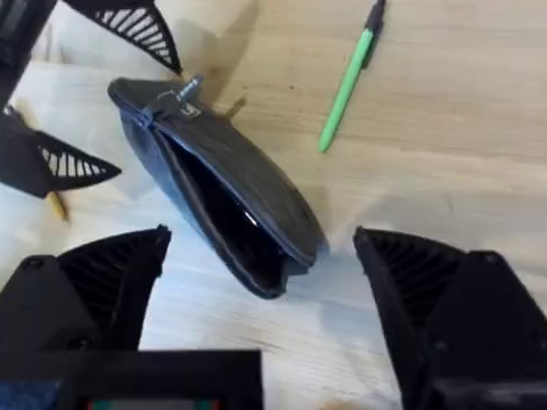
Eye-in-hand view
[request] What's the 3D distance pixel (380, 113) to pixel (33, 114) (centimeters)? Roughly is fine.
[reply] 37 cm.
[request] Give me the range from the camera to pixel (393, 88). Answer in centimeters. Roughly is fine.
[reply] 38 cm.
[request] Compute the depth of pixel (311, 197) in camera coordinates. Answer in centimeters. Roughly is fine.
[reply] 39 cm.
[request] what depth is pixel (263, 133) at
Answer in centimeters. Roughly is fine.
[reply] 40 cm.
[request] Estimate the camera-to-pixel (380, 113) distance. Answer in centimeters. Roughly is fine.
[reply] 38 cm.
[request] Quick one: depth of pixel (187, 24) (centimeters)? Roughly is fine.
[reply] 42 cm.
